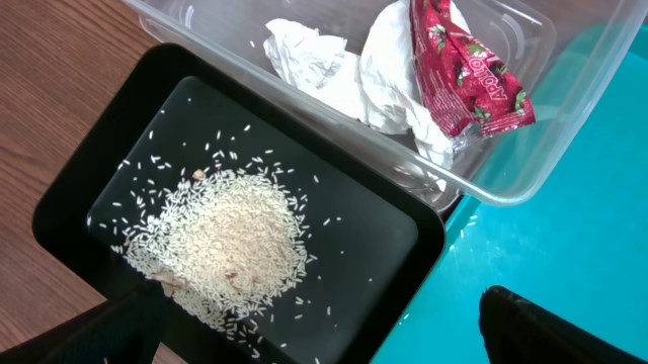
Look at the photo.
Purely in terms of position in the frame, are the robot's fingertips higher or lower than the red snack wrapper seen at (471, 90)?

lower

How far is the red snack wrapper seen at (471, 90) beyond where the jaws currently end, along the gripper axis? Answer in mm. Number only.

144

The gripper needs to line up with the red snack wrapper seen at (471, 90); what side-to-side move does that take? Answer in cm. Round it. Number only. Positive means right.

+9

